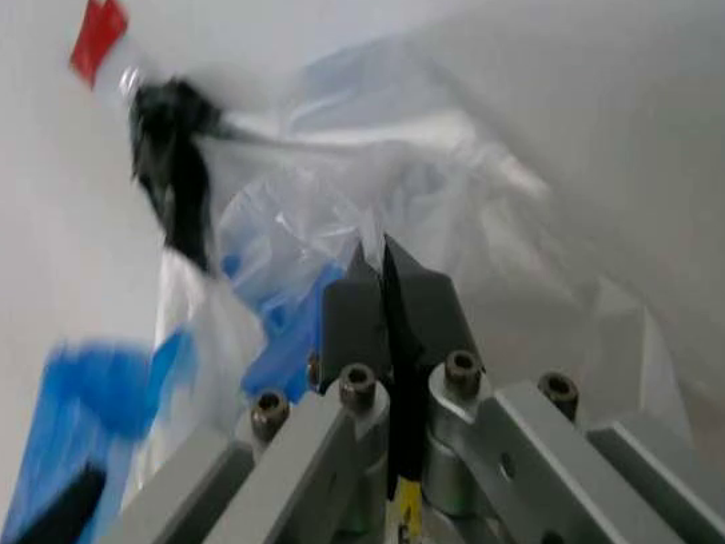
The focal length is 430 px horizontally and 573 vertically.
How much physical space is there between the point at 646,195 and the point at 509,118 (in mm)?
90

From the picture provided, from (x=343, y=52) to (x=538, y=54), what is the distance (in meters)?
0.12

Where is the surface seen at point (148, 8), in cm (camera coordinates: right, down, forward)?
(-15.6, -14.4, 30.2)

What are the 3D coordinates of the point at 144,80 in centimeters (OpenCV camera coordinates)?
(-16.6, -10.9, 31.7)

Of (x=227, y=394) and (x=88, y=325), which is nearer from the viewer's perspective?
(x=227, y=394)

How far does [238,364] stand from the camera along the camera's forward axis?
0.29m

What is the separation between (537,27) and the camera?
262mm

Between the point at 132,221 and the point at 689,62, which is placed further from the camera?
the point at 132,221

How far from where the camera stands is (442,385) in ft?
0.31

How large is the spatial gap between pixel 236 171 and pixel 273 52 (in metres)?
0.07

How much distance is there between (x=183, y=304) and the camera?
11.98 inches

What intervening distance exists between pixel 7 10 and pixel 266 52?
0.22m

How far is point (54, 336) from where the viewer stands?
40.7 cm

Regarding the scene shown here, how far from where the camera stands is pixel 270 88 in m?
0.30

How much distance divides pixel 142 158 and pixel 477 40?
8.96 inches

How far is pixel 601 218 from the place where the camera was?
0.28 metres

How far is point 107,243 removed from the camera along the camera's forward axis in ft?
1.20

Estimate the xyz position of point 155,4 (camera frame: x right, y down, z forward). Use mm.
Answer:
(-150, -145, 300)

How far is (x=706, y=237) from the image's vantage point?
274 mm

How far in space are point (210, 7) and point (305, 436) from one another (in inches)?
11.37

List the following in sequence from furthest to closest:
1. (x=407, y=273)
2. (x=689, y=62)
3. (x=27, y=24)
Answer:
1. (x=27, y=24)
2. (x=689, y=62)
3. (x=407, y=273)

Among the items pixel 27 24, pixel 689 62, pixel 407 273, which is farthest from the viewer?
pixel 27 24
